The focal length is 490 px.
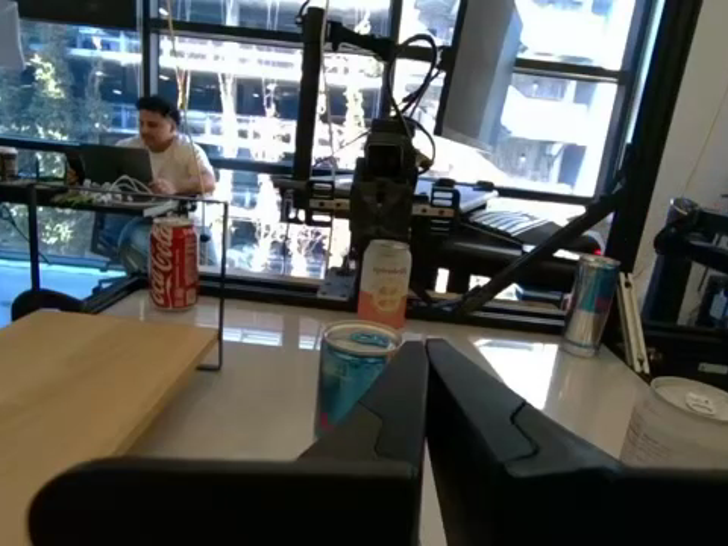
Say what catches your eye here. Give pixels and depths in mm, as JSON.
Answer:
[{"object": "person", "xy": [161, 144], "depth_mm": 2418}]

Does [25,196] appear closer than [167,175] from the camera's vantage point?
Yes

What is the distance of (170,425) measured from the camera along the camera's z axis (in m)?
0.423

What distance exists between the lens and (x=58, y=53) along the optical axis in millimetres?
2942

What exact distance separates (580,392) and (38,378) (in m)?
0.547

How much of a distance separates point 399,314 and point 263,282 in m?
0.246

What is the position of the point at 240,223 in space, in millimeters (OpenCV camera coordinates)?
(-814, -322, 3231)

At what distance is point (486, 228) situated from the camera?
1.119m

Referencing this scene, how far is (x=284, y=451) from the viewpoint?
40.8 centimetres

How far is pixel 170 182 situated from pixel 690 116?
281.2cm

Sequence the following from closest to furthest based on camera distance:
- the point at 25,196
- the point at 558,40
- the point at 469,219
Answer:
the point at 469,219 → the point at 25,196 → the point at 558,40

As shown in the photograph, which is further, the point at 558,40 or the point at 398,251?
the point at 558,40

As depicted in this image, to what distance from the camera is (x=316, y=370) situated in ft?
1.817

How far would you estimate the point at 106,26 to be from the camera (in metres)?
2.912

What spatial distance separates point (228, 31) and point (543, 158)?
2.108 meters

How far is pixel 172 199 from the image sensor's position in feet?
6.972

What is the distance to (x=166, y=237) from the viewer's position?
0.641 meters

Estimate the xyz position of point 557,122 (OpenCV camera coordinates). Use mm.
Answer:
(1220, -952, 3104)
